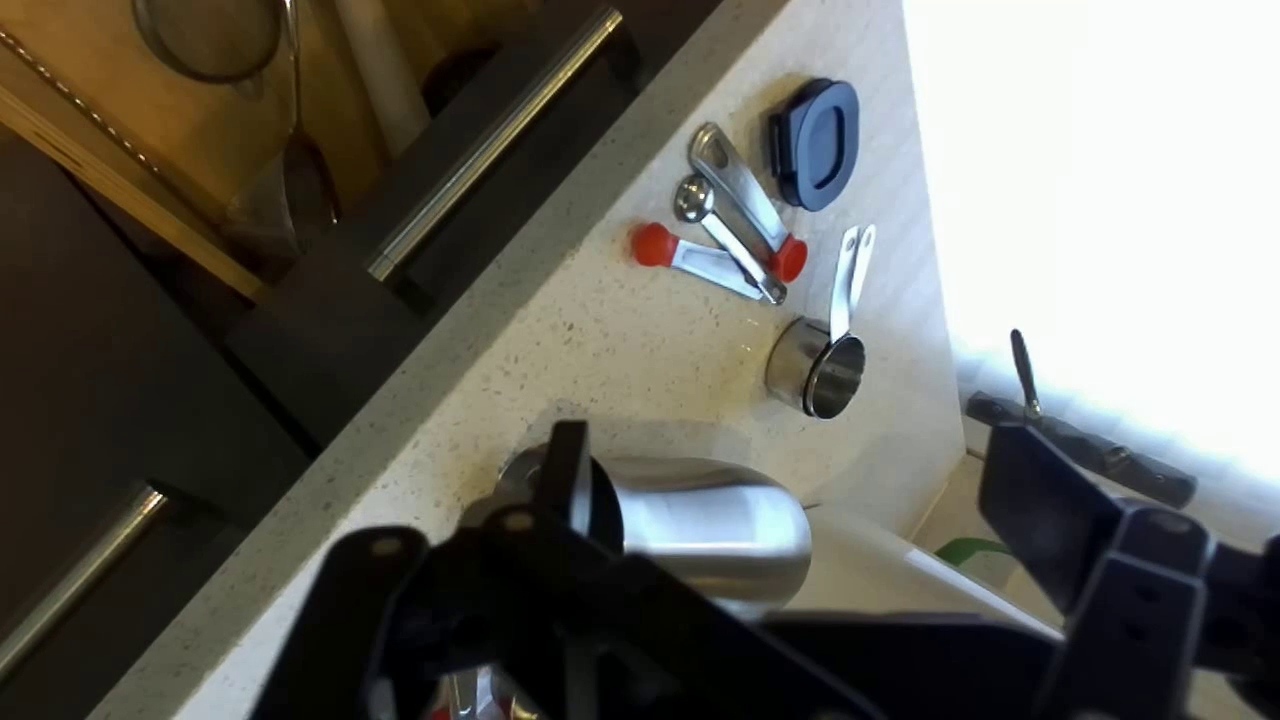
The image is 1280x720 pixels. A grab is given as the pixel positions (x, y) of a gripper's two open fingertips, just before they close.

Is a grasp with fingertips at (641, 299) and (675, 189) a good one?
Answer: Yes

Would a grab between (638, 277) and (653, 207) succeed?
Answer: Yes

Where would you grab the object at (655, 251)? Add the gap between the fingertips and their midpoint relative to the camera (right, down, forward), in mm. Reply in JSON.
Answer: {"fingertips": [[636, 300], [673, 188]], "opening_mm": 51, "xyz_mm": [4, -51, 320]}

